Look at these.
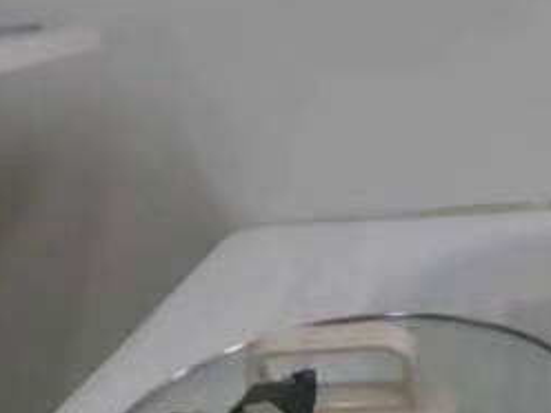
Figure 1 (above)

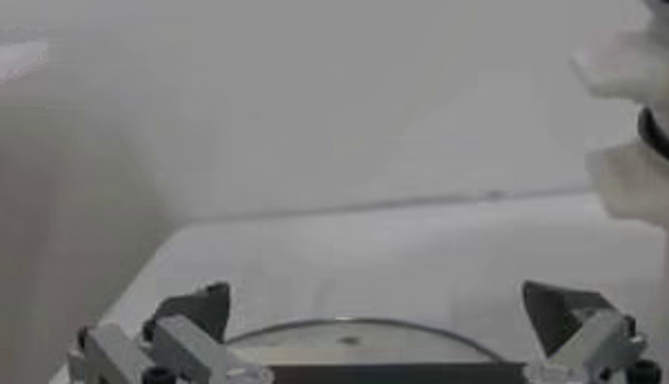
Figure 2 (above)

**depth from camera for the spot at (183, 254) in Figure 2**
Roughly 68.9 centimetres.

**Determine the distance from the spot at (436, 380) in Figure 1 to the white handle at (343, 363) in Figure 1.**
Around 8.3 centimetres.

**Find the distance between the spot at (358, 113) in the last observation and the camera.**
70.0 centimetres from the camera.

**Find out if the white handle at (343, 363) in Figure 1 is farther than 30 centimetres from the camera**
Yes.

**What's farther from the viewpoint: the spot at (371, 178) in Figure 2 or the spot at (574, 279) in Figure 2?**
Probably the spot at (371, 178) in Figure 2.

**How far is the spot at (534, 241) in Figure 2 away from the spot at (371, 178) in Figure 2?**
About 17.5 centimetres, straight-line.

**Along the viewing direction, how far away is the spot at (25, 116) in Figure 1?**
Maybe 78.7 centimetres.

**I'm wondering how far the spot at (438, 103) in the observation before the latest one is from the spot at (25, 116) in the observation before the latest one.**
Roughly 41.1 centimetres.

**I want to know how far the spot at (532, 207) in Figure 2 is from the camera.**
Roughly 67.6 centimetres.

